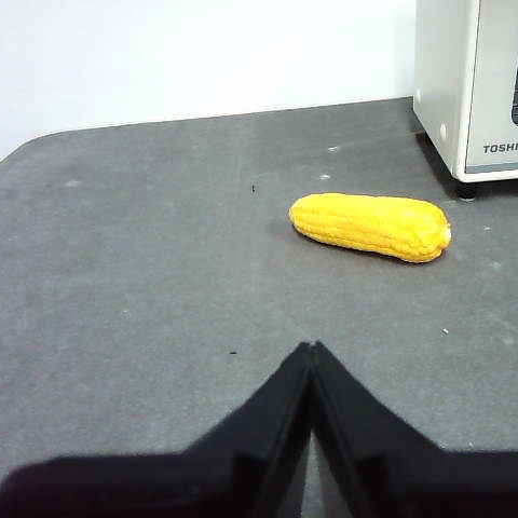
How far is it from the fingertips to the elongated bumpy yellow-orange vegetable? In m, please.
0.247
